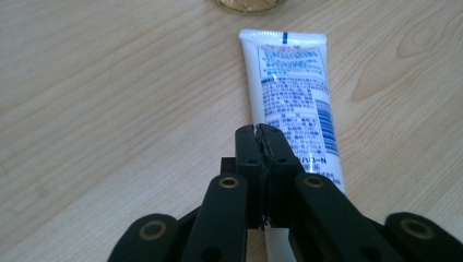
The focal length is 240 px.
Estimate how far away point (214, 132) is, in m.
0.147
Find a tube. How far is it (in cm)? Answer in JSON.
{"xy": [285, 55], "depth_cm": 15.4}
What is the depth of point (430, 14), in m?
0.189
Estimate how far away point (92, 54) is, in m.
0.163
